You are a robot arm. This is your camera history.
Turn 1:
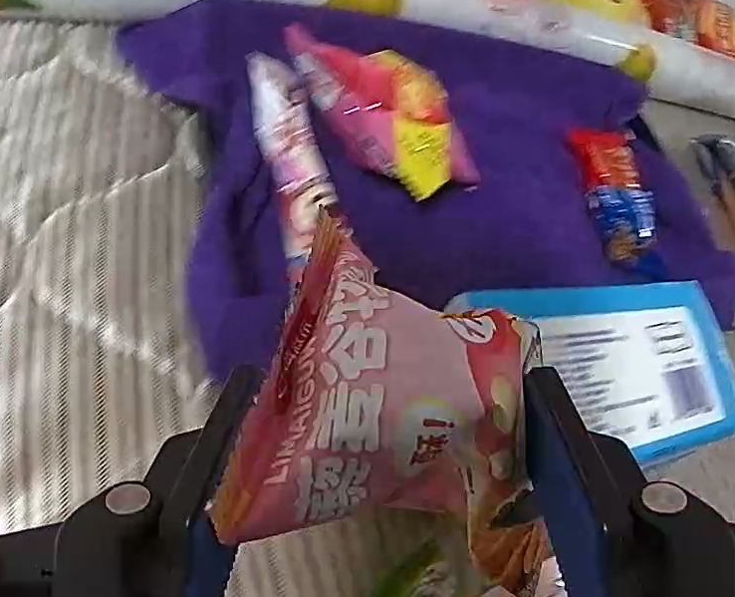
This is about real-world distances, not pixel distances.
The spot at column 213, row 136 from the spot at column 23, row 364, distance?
140 millimeters
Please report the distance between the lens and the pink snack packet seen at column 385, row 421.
Maybe 97 millimeters.
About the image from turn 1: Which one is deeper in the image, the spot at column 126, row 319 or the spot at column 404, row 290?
My answer is the spot at column 404, row 290.
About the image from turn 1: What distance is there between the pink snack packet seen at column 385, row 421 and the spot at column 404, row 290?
207 millimeters or so.
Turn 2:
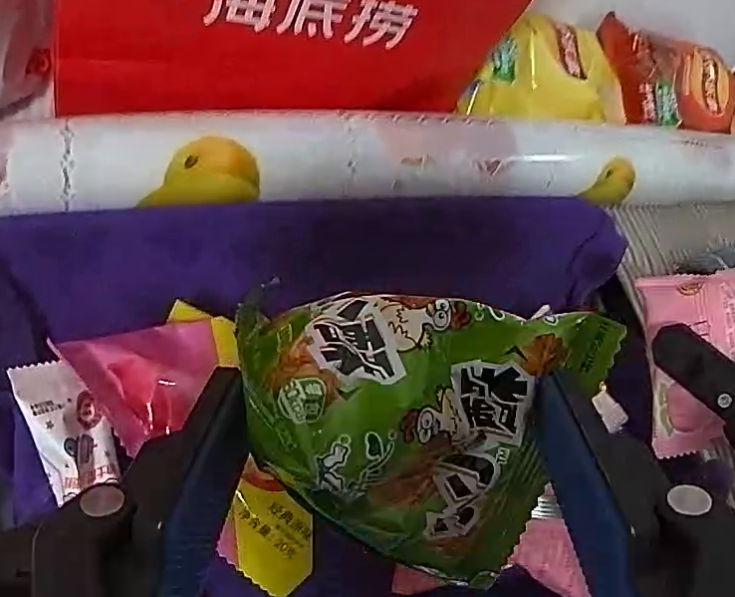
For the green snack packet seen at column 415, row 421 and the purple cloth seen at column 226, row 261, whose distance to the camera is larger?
That would be the purple cloth.
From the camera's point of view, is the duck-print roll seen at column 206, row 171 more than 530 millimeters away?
Nope
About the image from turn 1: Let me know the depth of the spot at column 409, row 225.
About 326 millimeters.
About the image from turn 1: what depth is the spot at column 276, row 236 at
That's 292 millimeters.
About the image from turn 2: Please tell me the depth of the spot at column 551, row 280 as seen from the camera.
About 327 millimeters.
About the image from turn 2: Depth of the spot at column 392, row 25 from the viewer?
Looks like 263 millimeters.
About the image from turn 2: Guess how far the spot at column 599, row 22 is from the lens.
The depth is 467 millimeters.
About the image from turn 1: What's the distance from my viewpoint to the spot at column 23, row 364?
Its depth is about 227 millimeters.
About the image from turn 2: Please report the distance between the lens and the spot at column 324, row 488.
110 millimeters, roughly.
